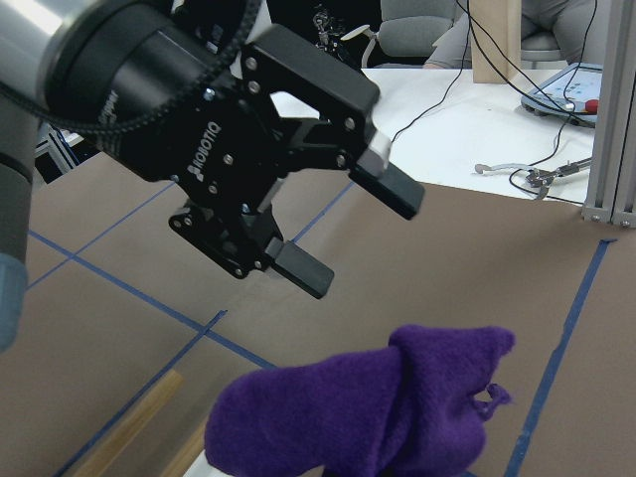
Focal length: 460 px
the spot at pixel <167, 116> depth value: 24.6 centimeters
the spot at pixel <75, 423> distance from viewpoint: 55.9 centimeters
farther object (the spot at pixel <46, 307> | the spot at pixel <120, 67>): the spot at pixel <46, 307>
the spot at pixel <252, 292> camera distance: 66.2 centimeters
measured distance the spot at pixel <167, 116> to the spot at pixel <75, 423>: 48.0 centimeters
